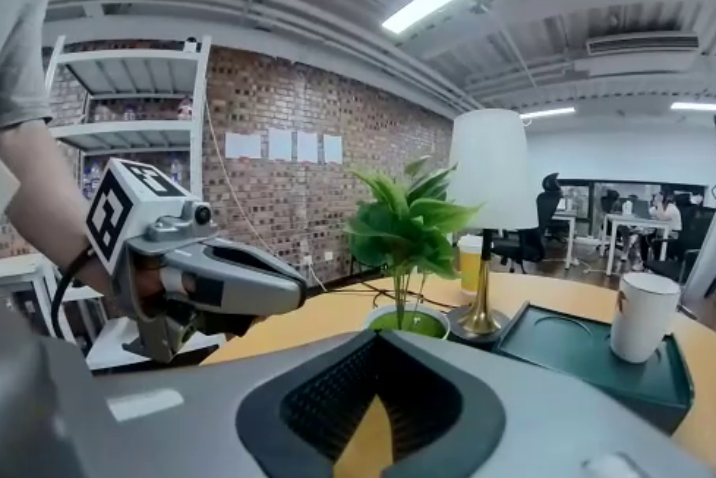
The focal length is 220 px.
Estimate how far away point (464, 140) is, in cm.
30.9
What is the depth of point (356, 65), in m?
2.35
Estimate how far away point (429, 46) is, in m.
2.16
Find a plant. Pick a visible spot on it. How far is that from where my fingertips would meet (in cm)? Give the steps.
Where the fingertips would meet: at (368, 326), depth ≈ 10.7 cm
Plant: at (409, 223), depth ≈ 18.7 cm
Ahead = object depth − fingertip depth = 18.7 − 10.7 = 8.0 cm
Right of the fingertips ≈ 3.0 cm
Down from the fingertips ≈ -5.2 cm
Distance = √(ahead² + right² + down²) = √(8.0² + 3.0² + (-5.2)²) = 10.0 cm
